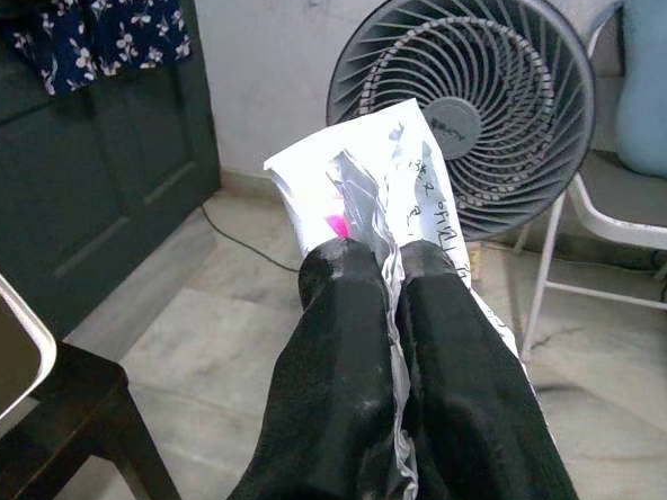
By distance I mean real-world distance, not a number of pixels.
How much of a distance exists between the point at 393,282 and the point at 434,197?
0.033 m

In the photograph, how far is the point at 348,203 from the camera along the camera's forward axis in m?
0.101

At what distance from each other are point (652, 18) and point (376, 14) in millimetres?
714

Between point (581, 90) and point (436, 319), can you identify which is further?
point (581, 90)

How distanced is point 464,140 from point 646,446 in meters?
0.761

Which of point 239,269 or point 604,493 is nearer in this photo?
point 604,493

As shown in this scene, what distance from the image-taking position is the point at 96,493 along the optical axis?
30.88 inches

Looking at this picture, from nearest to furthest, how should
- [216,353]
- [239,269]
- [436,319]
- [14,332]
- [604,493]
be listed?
[436,319] < [14,332] < [604,493] < [216,353] < [239,269]

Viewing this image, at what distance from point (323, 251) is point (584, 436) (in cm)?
96.3

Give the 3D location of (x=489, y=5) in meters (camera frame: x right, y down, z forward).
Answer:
(0.138, -0.216, 0.397)

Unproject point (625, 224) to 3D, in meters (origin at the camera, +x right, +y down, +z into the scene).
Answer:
(0.498, -0.043, 0.771)

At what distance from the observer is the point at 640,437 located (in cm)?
85.3

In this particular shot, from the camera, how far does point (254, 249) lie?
130.8cm

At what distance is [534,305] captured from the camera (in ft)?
3.179

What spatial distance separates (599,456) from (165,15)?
4.082 ft

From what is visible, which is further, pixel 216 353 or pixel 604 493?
pixel 216 353

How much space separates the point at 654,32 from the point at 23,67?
46.09 inches

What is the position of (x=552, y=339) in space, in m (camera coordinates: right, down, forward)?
(0.495, 0.203, 1.033)

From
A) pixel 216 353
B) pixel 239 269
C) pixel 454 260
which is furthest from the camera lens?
pixel 239 269

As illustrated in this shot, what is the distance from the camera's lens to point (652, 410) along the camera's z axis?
2.915 feet

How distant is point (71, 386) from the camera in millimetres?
495

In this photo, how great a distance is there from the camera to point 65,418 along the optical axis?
18.42 inches

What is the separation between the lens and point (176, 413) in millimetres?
922
